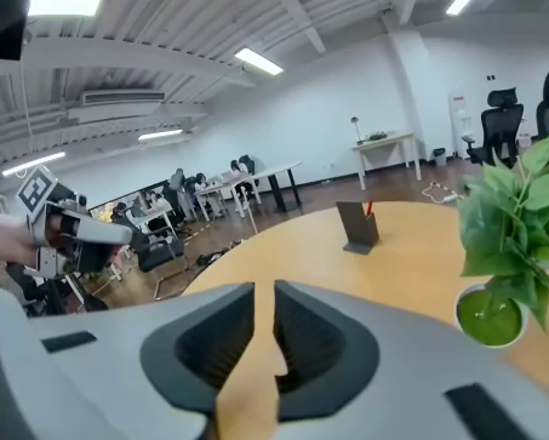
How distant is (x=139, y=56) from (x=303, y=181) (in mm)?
3935

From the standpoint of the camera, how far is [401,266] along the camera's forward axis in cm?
41.7

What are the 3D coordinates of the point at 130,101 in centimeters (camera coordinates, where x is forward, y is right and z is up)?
(200.3, -230.2, 181.4)

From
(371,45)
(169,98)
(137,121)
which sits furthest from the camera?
(137,121)

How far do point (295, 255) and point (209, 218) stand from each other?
416.0 centimetres

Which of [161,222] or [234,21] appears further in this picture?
[161,222]

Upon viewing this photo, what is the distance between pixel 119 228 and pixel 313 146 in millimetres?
4100

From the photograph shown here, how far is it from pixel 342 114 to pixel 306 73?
117.6 centimetres

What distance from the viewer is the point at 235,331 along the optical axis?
106mm

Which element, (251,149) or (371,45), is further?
(251,149)

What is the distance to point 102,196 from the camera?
142.76 inches

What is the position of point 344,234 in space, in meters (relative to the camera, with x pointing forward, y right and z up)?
(0.646, 0.253, -0.056)

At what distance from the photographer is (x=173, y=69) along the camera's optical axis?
1.849 meters

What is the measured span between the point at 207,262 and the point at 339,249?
202.4cm

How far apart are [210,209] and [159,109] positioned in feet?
9.181

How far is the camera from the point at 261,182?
4883mm

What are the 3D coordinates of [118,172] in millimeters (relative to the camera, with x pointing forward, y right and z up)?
(3887, -4287, 1154)

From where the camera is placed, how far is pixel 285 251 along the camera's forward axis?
2.233ft

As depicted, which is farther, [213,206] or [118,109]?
[213,206]

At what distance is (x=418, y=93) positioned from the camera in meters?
2.307

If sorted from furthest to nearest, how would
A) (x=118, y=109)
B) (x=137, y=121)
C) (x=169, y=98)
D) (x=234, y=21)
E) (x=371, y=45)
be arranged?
(x=137, y=121)
(x=169, y=98)
(x=371, y=45)
(x=118, y=109)
(x=234, y=21)

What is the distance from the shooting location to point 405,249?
462mm

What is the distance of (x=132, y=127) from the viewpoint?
3.771 metres
